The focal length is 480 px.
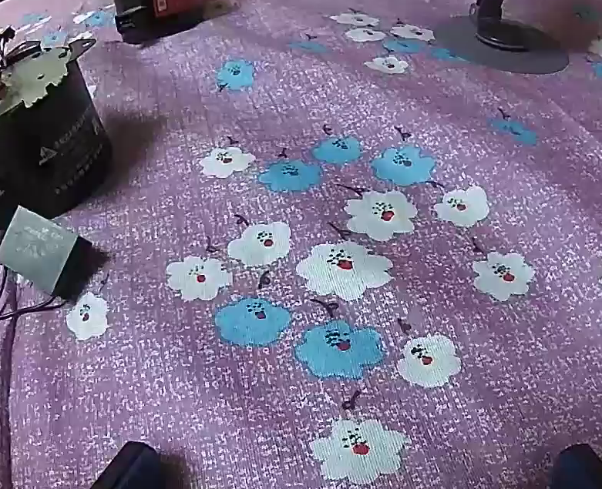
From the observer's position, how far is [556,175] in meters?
0.17

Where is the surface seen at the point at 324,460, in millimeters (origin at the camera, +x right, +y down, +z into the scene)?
(5, 53, 109)

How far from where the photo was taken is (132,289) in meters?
0.15

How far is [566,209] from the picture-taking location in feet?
0.50

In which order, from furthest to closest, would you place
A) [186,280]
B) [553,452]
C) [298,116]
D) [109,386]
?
[298,116]
[186,280]
[109,386]
[553,452]

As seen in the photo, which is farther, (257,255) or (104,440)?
(257,255)

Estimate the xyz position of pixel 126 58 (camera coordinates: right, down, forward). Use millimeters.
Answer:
(-111, -119, 269)

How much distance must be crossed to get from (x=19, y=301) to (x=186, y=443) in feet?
0.30

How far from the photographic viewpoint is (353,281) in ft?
0.47

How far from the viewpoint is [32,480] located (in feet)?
0.36

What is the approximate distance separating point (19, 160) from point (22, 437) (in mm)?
97

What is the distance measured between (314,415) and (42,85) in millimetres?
151

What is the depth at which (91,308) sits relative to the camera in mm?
149

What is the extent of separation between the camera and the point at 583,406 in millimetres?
107

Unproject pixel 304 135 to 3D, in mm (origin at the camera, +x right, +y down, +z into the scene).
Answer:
(1, -45, 193)

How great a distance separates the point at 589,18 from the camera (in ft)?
0.89

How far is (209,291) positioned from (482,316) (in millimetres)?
84

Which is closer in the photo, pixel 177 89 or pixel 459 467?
pixel 459 467

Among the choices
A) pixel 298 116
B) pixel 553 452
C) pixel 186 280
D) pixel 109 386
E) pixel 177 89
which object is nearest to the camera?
pixel 553 452

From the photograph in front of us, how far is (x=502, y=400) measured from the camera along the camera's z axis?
0.370 feet

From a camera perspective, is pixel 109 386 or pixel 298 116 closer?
pixel 109 386

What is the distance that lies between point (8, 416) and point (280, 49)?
0.22 metres

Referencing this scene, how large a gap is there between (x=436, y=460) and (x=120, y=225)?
13.8cm
